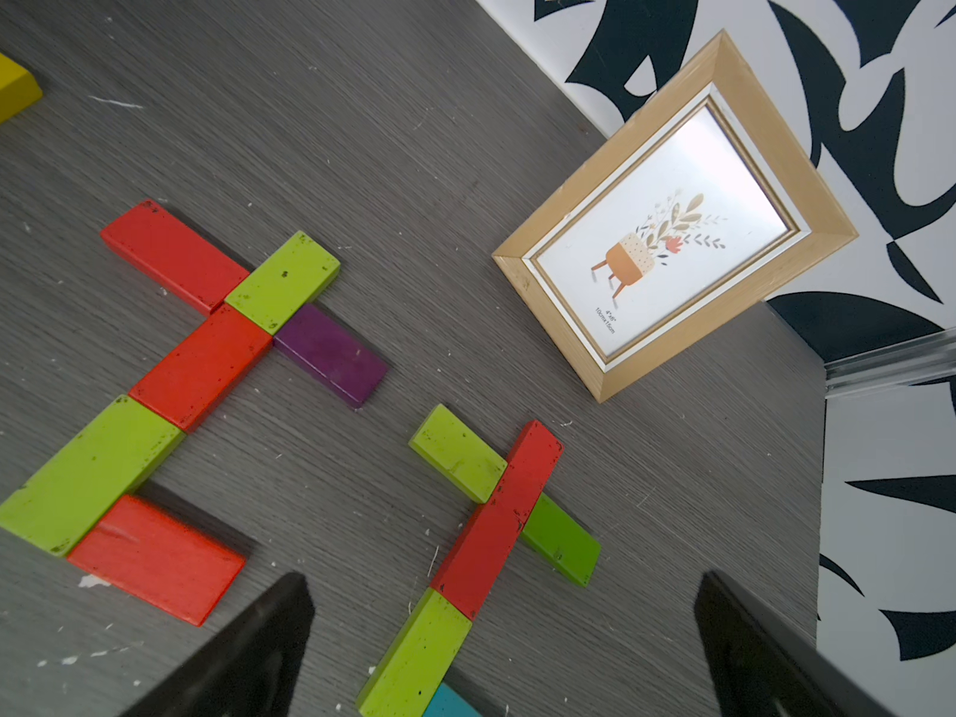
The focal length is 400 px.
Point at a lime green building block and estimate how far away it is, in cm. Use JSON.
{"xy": [398, 691], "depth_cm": 20.3}
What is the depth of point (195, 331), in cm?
20.6
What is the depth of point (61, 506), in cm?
16.8
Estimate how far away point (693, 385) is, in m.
0.41
